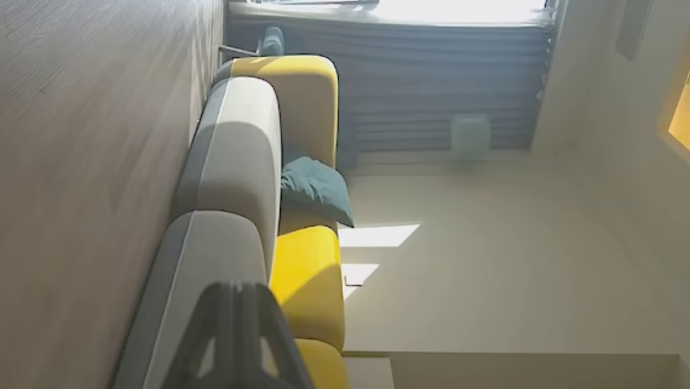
Estimate depth: point (392, 322). Use meters.
Answer:
2.68 metres.
At what distance from the camera does point (218, 45) appear in meters?
Answer:
3.11 metres.
between point (9, 354) and point (449, 75) which is further from camera
Answer:
Point (449, 75).
In this picture, how far from the camera is point (151, 18) in meters?
Answer:
1.82 metres.
